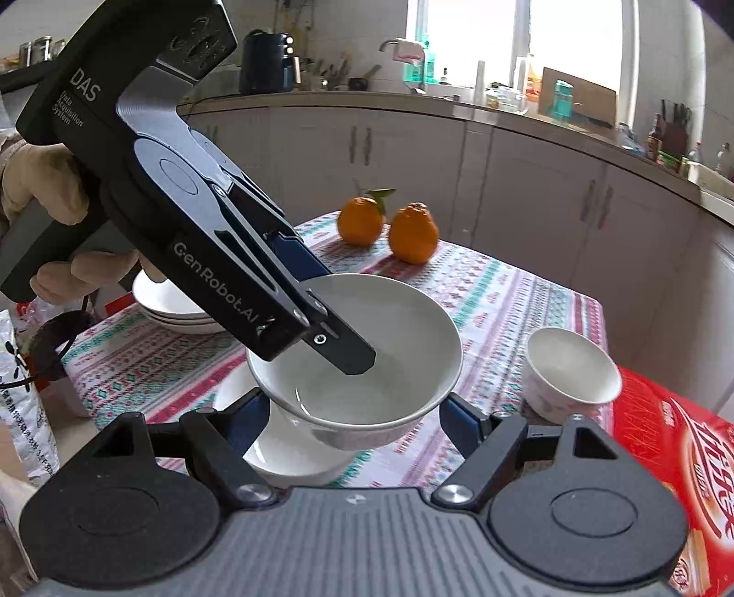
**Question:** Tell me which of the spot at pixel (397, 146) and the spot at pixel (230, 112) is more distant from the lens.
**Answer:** spot at pixel (230, 112)

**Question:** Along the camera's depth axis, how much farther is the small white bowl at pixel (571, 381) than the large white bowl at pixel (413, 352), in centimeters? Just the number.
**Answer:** 12.6

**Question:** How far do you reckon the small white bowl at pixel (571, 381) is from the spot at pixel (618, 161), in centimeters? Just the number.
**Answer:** 85.4

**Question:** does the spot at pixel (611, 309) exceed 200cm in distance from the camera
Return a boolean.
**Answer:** false

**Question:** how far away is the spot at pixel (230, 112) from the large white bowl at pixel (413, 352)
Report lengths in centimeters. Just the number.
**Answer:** 162.4

